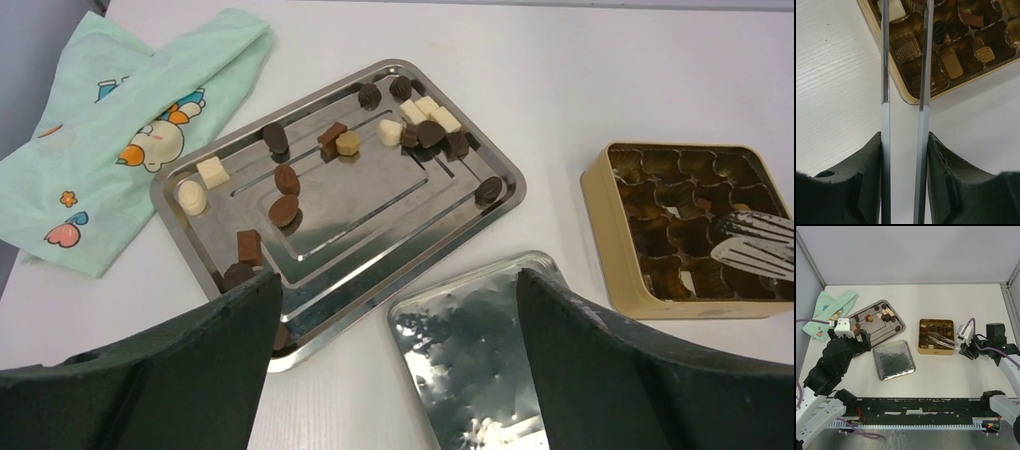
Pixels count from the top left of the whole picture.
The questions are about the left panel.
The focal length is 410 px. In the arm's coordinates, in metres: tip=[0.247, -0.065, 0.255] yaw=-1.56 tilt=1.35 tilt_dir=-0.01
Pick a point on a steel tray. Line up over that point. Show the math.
Steel tray: at (374, 197)
Going straight down, the gripper lands at: (384, 368)
Error right in the image ≈ -0.012 m
Error up in the image ≈ 0.179 m
Image right, in the arm's axes = (cos(yaw), sin(yaw)) = (cos(-1.56), sin(-1.56)) = (0.011, -1.000)
Image up, in the arm's axes = (-sin(yaw), cos(yaw)) = (1.000, 0.011)
Move = error right × image right + error up × image up = -0.012 × (0.011, -1.000) + 0.179 × (1.000, 0.011) = (0.179, 0.014) m
Target = tip + move = (0.247, -0.065) + (0.179, 0.014) = (0.426, -0.051) m
Length of the move = √(0.179² + 0.014²) = 0.180 m
Lined up already (within 0.02 m)? 0.180 ≥ 0.02, so no
